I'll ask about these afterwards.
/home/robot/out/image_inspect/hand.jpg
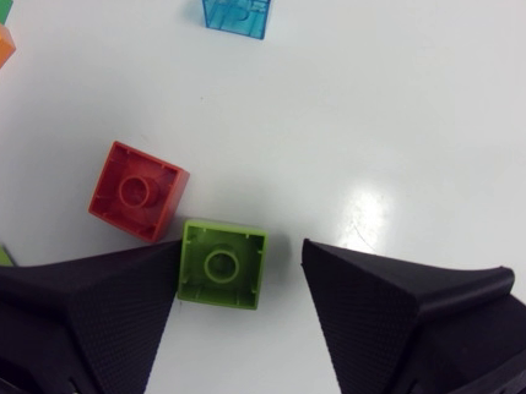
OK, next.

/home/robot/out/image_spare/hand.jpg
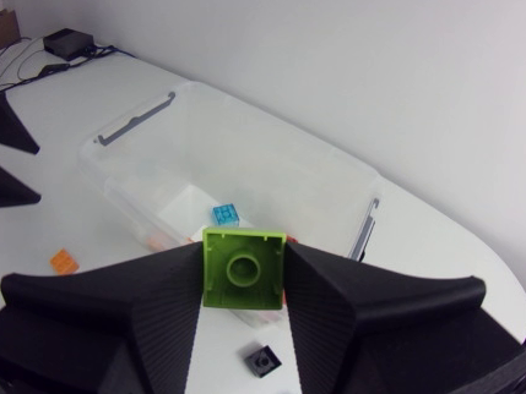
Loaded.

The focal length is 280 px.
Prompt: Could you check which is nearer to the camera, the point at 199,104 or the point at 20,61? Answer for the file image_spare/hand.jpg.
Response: the point at 199,104

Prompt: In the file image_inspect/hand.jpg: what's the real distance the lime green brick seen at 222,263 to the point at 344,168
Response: 7.1 centimetres

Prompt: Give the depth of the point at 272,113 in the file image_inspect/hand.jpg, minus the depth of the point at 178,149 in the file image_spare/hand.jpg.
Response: -25.8 centimetres

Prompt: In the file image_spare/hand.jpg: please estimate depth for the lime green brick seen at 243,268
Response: 10.3 centimetres

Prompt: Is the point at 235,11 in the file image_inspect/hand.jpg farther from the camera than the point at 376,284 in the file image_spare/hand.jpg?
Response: yes

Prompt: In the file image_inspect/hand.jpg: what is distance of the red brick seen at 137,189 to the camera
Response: 10.6 centimetres

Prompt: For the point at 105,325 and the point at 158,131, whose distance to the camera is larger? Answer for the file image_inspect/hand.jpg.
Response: the point at 158,131

